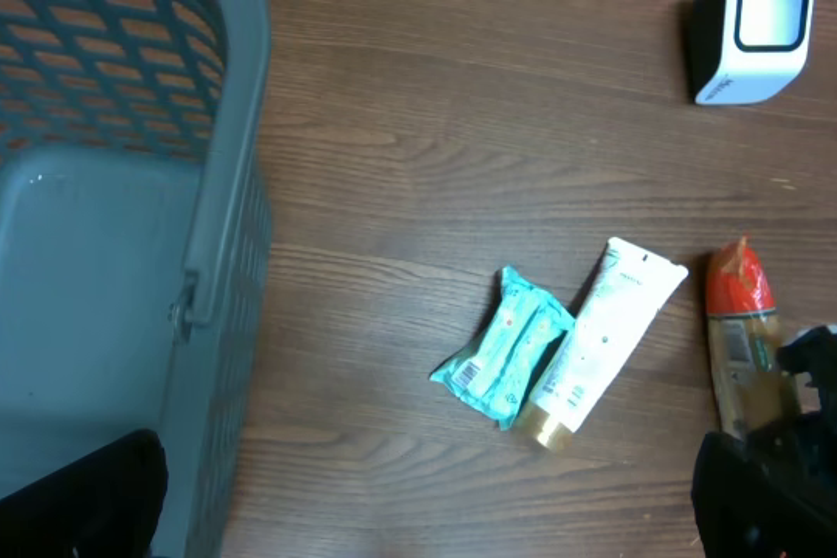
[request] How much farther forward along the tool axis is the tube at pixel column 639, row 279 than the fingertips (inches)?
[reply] 13.6
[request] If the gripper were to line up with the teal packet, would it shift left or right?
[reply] right
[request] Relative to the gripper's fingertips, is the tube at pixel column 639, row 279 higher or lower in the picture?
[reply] higher
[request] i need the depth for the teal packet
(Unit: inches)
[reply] 17.4
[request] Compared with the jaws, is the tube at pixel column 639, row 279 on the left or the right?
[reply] right
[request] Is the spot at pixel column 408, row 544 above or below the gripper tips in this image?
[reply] below
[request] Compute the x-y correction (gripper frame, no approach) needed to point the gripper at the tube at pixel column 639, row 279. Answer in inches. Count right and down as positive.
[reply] (7.8, 5.1)
